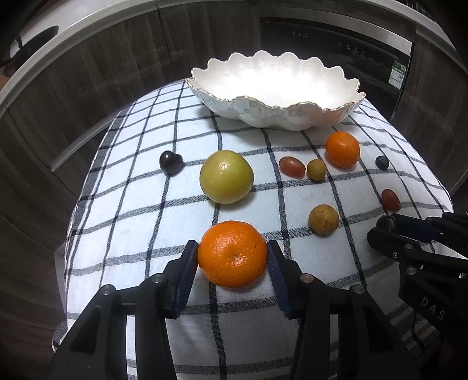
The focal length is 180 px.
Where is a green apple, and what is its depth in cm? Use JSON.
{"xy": [226, 177], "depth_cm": 14.4}
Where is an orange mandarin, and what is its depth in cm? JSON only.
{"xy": [232, 253], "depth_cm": 9.9}
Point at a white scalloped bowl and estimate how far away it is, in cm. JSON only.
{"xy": [292, 112], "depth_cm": 16.5}
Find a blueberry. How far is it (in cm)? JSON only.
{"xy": [382, 162], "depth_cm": 17.1}
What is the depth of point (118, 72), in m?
0.387
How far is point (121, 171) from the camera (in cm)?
21.7
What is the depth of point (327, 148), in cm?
18.2
